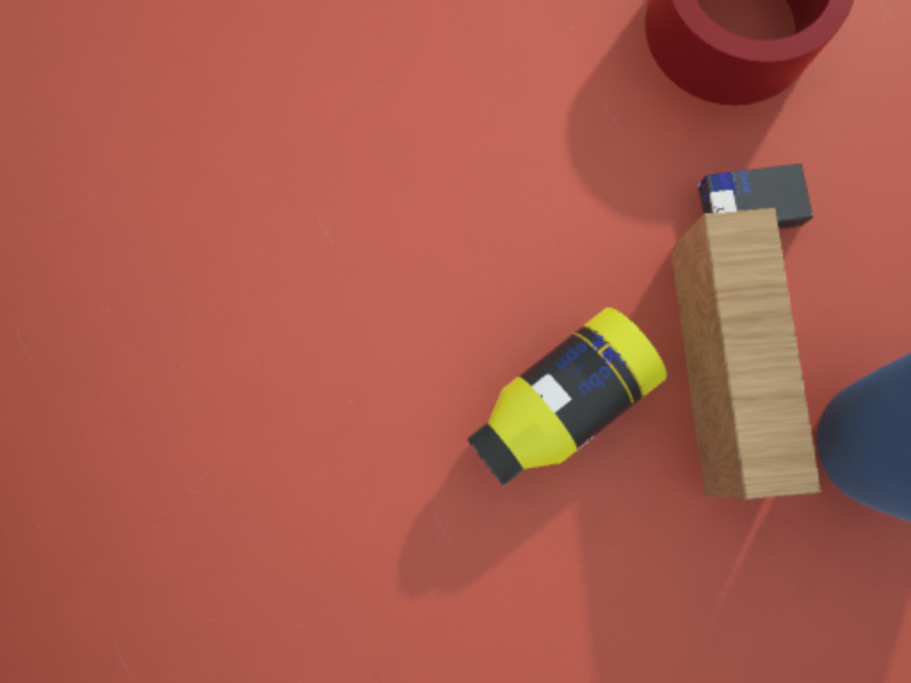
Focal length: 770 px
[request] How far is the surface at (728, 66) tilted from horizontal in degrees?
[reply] 90
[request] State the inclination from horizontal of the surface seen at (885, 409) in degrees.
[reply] 86
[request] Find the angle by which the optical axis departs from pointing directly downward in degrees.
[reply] 10
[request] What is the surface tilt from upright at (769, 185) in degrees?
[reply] 90
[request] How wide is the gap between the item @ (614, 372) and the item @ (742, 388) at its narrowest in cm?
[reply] 2
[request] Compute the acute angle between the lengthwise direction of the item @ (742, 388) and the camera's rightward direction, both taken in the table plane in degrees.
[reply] 85
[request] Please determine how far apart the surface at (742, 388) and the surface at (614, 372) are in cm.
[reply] 6
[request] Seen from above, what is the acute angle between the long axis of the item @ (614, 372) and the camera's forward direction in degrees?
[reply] 55
